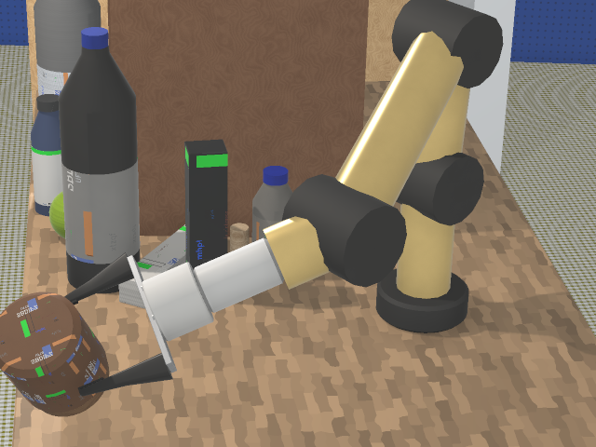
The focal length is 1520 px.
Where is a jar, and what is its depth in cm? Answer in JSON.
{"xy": [50, 353], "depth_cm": 137.3}
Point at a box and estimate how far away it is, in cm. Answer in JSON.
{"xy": [206, 200], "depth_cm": 173.5}
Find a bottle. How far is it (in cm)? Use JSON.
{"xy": [98, 162], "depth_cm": 172.3}
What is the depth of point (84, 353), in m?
1.396
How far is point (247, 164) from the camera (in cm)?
189.3
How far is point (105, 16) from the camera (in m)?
2.393
